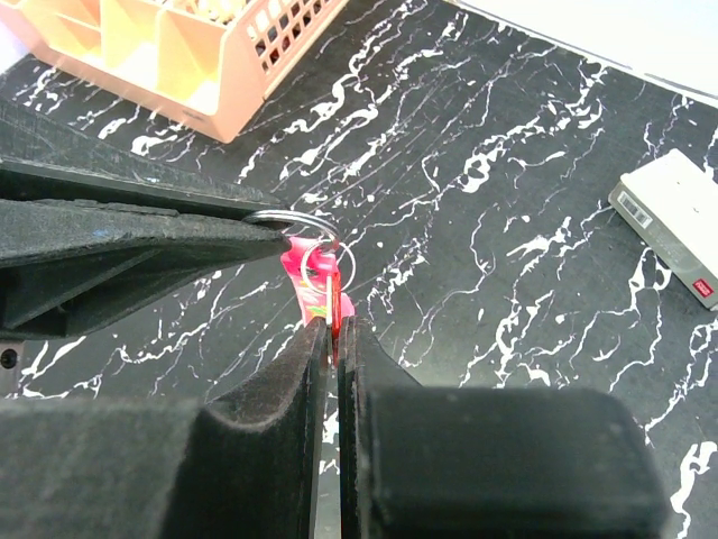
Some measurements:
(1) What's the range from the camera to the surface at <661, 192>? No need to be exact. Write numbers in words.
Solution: thirty-three centimetres
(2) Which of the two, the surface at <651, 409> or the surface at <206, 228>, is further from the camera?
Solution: the surface at <651, 409>
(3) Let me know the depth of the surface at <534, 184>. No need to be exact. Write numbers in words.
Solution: thirty-nine centimetres
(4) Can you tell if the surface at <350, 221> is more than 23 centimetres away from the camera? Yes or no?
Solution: yes
